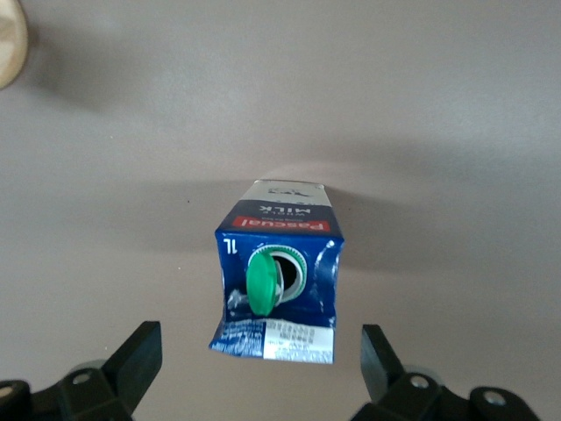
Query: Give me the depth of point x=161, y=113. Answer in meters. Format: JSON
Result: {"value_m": 0.354}
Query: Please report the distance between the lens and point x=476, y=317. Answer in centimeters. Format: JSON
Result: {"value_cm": 39.9}
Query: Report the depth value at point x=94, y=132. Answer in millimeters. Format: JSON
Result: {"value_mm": 362}
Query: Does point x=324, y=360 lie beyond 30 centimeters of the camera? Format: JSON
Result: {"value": false}
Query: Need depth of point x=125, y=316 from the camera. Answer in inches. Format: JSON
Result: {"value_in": 16.4}
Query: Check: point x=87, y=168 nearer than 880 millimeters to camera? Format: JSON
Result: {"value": true}
